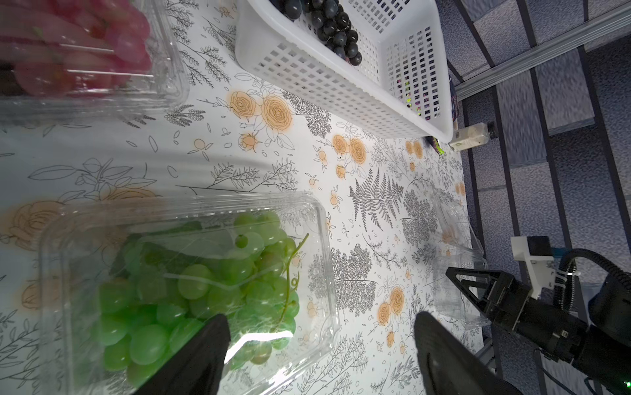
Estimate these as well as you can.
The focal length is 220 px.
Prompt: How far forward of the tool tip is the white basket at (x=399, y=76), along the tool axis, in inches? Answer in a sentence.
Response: The axial distance from the jaws to the white basket at (x=399, y=76) is 15.7 inches.

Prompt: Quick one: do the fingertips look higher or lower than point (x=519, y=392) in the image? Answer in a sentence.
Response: In the image, the fingertips appear higher than point (x=519, y=392).

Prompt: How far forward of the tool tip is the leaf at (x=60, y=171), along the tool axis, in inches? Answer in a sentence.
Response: The axial distance from the jaws to the leaf at (x=60, y=171) is 3.0 inches.

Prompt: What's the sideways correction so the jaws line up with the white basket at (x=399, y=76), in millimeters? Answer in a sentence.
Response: The lateral offset of the white basket at (x=399, y=76) from the gripper fingertips is 150 millimeters right.

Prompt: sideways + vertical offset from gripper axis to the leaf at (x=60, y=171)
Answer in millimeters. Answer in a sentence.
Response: The sideways and vertical offset from the gripper's axis to the leaf at (x=60, y=171) is 171 millimeters left and 35 millimeters up.

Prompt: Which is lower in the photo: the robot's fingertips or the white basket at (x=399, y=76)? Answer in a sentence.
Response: The robot's fingertips are lower in the photo.

